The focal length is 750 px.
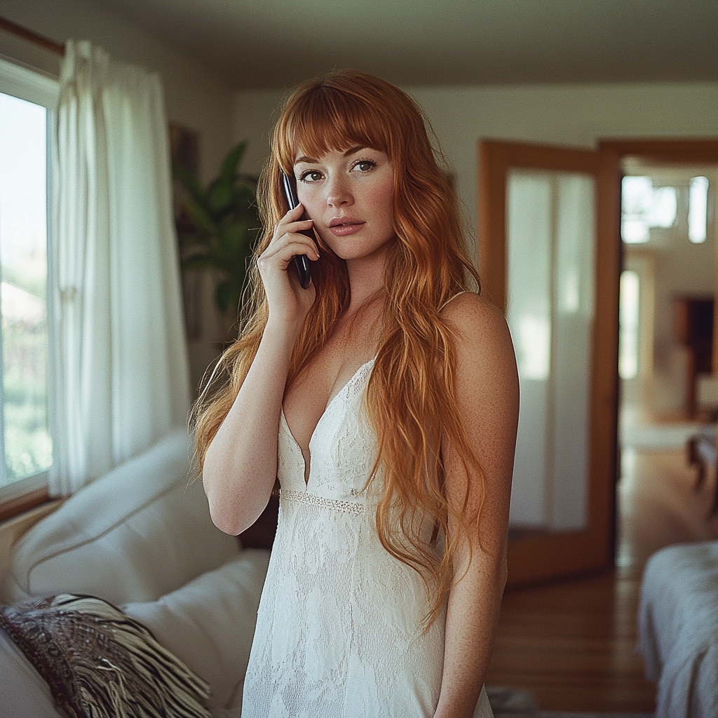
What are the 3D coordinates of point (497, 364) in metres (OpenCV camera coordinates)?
(0.19, 0.01, 1.04)

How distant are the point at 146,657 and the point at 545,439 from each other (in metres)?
3.07

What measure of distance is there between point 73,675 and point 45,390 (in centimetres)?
143

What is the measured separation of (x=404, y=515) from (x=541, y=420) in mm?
3363

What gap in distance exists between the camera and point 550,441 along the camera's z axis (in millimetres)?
4359

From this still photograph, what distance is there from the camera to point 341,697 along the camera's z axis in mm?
1082

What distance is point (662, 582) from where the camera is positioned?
2.65 m

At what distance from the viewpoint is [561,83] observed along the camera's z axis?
14.3 ft

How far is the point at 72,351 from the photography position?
8.65ft

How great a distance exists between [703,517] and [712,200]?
19.4 ft

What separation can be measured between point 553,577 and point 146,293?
2802mm

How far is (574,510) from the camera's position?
4441 millimetres

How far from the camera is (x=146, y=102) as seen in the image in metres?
2.95

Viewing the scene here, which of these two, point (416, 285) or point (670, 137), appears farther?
point (670, 137)

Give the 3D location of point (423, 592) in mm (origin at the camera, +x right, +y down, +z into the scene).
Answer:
(95, 344, 1103)

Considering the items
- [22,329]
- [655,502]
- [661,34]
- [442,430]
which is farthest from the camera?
[655,502]

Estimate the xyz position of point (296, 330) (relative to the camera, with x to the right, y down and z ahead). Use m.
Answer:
(-0.10, -0.04, 1.15)

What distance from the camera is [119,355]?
2852 mm

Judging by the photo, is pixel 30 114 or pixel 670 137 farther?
pixel 670 137

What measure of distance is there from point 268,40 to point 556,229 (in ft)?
6.11

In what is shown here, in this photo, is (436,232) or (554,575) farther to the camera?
(554,575)

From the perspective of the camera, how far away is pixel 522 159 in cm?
399

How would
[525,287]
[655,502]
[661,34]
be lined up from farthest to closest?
[655,502], [525,287], [661,34]
